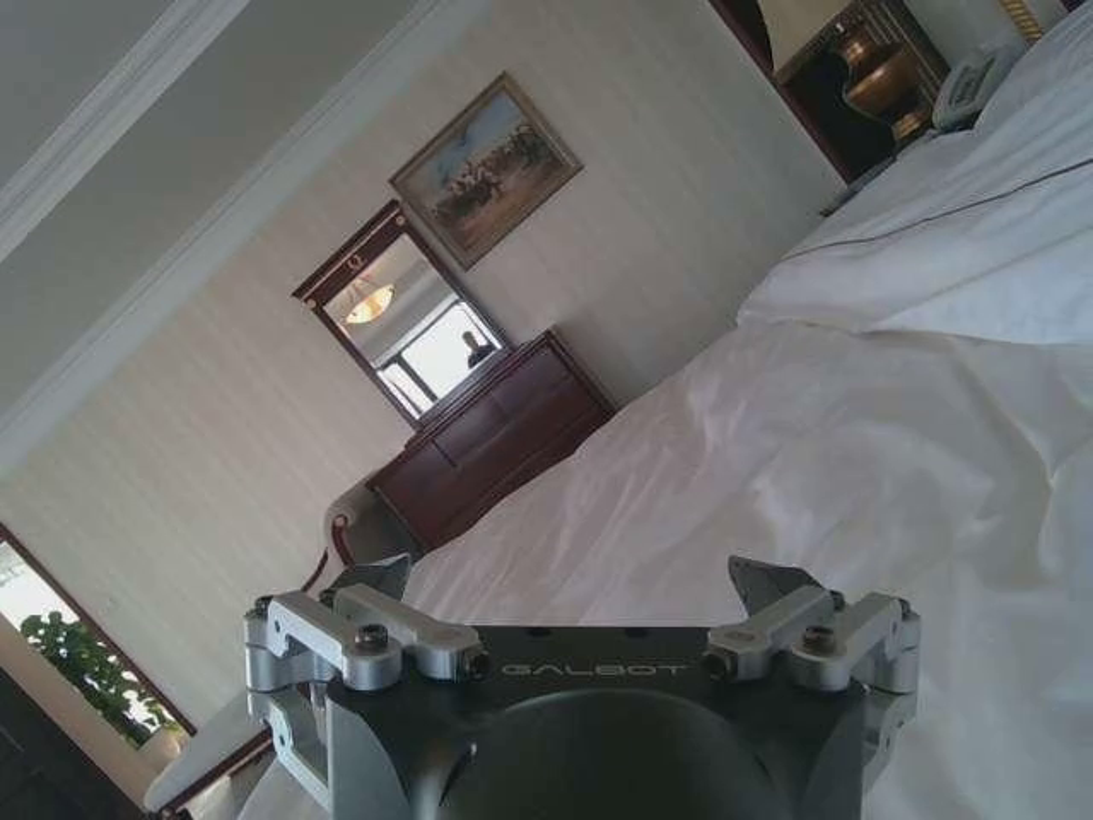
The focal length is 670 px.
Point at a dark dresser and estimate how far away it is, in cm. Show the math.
Pixel: (525, 414)
Endpoints: (397, 515), (581, 369)
Apparent size = sqrt((581 - 397)^2 + (515 - 369)^2) = 235 px
Physical size: about 113.9 cm
Depth = focal length * physical size / apparent size = 670 * 113.9 / 235 = 324.7 cm
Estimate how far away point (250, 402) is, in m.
3.70
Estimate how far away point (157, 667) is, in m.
4.01
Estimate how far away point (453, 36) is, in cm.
330.8
